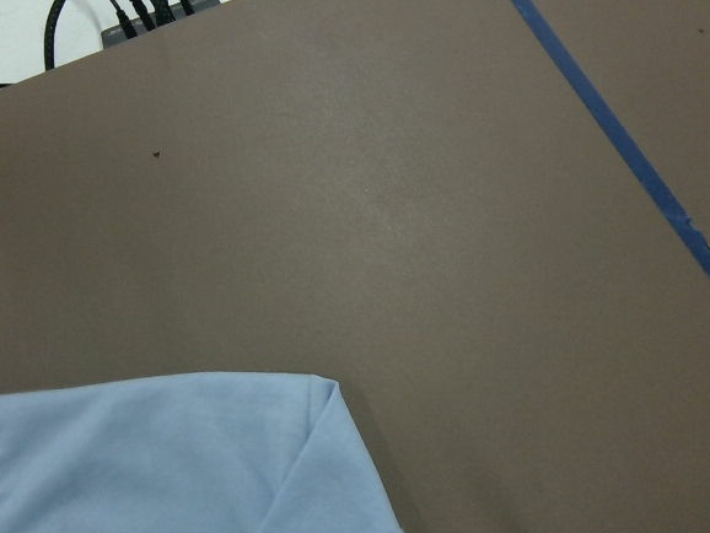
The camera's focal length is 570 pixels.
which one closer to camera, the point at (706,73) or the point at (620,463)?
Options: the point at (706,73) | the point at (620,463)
the point at (620,463)
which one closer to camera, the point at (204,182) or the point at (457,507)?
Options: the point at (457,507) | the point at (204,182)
the point at (457,507)
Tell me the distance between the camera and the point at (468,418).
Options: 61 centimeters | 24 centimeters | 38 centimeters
24 centimeters
